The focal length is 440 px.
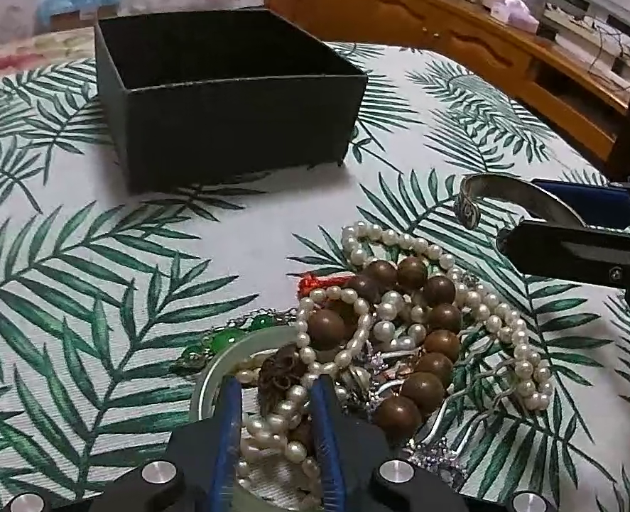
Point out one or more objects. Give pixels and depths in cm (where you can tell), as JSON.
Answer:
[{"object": "pearl strand", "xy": [279, 437]}, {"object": "brown wooden bead bracelet", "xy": [425, 387]}, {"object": "pale jade bangle", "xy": [202, 401]}, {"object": "green pendant", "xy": [222, 344], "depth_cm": 14.9}, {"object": "wooden cabinet", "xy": [421, 18], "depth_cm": 139.1}]

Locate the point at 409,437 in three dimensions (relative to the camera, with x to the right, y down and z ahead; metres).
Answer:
(0.028, 0.052, 0.117)

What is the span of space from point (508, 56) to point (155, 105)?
1349 millimetres

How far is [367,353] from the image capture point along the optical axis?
5.52 inches

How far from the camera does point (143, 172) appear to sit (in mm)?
192

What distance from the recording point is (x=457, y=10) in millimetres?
1267

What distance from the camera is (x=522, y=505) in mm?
63

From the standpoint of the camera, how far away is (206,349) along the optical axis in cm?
14.9

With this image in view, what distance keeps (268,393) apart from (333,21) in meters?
1.938

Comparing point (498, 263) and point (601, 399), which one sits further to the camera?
point (498, 263)

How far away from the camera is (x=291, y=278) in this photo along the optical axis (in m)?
0.185

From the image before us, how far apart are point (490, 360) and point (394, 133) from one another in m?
0.181

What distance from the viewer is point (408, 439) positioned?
0.117 meters

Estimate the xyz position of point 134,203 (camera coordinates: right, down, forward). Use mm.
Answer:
(-86, -26, 197)

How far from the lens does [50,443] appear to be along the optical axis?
0.367 ft

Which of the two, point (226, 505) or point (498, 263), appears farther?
point (498, 263)

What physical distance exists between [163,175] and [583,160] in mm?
397

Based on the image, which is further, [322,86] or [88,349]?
[322,86]
